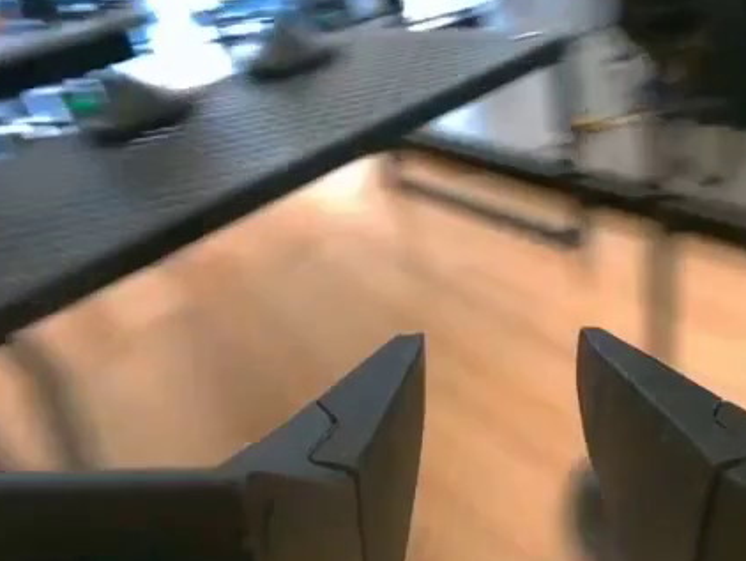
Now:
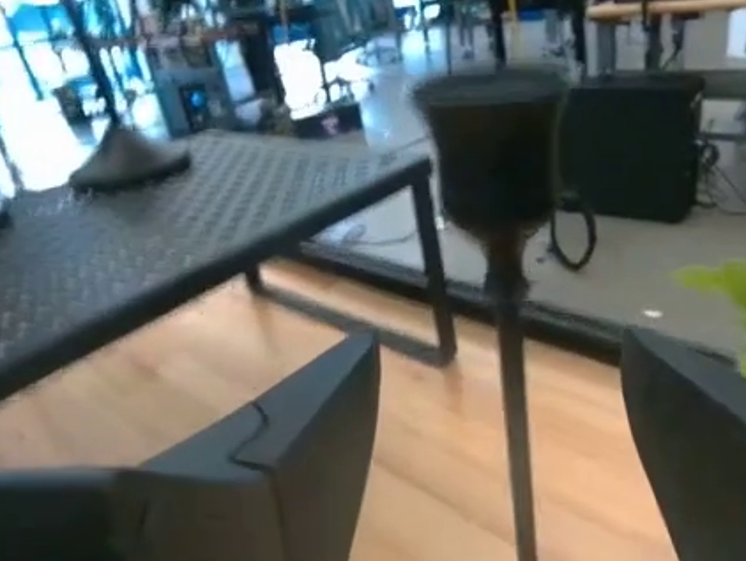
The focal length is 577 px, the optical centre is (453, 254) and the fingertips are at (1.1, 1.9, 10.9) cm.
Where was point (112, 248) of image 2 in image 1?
[276, 123]
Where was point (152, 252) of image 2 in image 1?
[308, 126]
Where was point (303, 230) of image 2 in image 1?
[437, 108]
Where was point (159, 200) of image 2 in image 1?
[315, 83]
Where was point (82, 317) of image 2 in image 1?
[246, 179]
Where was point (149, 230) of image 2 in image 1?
[306, 108]
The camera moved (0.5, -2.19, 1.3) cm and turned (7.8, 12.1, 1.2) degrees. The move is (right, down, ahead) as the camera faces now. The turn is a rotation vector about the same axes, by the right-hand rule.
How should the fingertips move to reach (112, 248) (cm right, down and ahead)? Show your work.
Match in image 1: (276, 123)
Lens distortion: small
Without the rotation = (276, 123) rotated by (-7.8, -12.1, -1.2) degrees = (135, 201)
Parallax in y = 201 - 248 = -47 px
Pixels from centre = 201 - 254 = -53 px
Depth = (focal length * move down - pixels from centre * move ahead) / parallax = (577 * (-2.19) - (-53) * 1.3) / (-47) = (-1263.63 - (-68.9)) / (-47) = -1194.73 / (-47) = 25.4 cm
Right of the camera ≈ -15.2 cm
Down from the camera ≈ -0.3 cm
Offset = (right, down, depth) - fingertips = (-15.2, -0.3, 25.4) - (1.1, 1.9, 10.9) = (-16.3, -2.2, 14.5) cm
Between the fingers? no
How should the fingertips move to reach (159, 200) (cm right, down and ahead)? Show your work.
Match in image 1: (315, 83)
Lens distortion: small
Without the rotation = (315, 83) rotated by (-7.8, -12.1, -1.2) degrees = (181, 161)
Parallax in y = 161 - 200 = -39 px
Pixels from centre = 161 - 254 = -93 px
Depth = (focal length * move down - pixels from centre * move ahead) / parallax = (577 * (-2.19) - (-93) * 1.3) / (-39) = (-1263.63 - (-120.9)) / (-39) = -1142.73 / (-39) = 29.3 cm
Right of the camera = (x - centre x) * depth / focal length = (159 - 453) * 29.3 / 577 = -14.9 cm
Down from the camera = (y - centre y) * depth / focal length = (200 - 254) * 29.3 / 577 = -2.7 cm
Offset = (right, down, depth) - fingertips = (-14.9, -2.7, 29.3) - (1.1, 1.9, 10.9) = (-16.0, -4.6, 18.4) cm
Between the fingers? no
